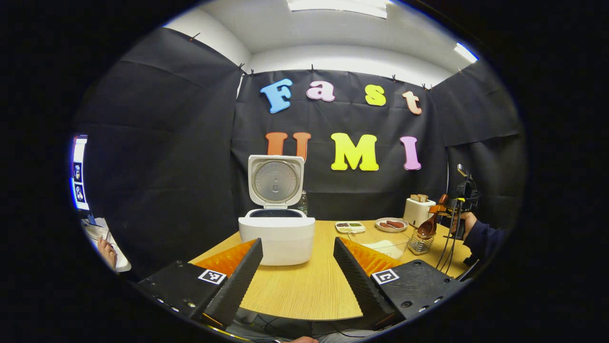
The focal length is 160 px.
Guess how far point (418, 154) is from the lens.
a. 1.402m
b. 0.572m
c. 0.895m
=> c.
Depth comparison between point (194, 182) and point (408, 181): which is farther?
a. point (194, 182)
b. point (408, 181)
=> b.
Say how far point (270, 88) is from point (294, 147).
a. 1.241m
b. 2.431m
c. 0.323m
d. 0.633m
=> d.
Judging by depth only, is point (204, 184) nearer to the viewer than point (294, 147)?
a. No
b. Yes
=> b.
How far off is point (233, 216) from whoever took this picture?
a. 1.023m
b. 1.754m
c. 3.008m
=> a.
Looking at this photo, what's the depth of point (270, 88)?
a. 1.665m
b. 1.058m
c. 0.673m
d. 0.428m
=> b.
